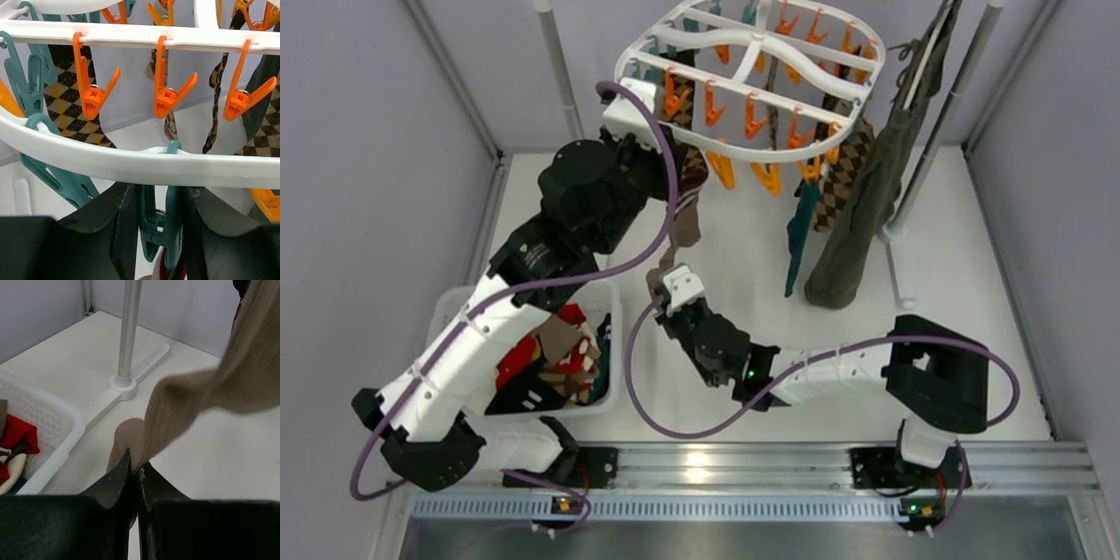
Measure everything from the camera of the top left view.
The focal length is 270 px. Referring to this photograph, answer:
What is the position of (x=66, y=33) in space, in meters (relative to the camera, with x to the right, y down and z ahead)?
(-0.053, -0.078, 0.195)

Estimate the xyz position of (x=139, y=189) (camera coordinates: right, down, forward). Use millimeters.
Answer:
(0, 23, 126)

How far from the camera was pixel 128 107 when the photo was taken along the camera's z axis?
749mm

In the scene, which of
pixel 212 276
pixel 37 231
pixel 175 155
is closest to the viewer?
pixel 37 231

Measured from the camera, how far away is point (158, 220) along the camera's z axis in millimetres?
137

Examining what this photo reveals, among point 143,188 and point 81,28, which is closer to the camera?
point 143,188

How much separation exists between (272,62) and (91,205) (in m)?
0.564

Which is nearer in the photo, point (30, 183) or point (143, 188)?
point (143, 188)

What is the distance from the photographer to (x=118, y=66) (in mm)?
637

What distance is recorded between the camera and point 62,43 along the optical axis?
20.1cm

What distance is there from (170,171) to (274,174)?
0.044 m

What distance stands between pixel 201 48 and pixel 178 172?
0.383 feet

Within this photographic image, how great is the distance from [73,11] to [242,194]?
0.546 metres

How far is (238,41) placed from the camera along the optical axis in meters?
0.188

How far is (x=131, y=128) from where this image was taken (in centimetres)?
76.8

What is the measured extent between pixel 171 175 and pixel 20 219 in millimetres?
78

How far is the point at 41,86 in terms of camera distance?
23.0 cm

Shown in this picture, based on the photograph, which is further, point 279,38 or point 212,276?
point 279,38

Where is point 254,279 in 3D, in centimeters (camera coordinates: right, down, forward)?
(1.7, 2.1, 3.8)

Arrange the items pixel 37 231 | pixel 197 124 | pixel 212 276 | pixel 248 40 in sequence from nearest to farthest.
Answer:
pixel 37 231, pixel 212 276, pixel 248 40, pixel 197 124

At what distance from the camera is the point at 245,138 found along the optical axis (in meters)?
0.724

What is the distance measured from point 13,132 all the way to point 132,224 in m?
0.069

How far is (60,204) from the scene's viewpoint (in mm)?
629
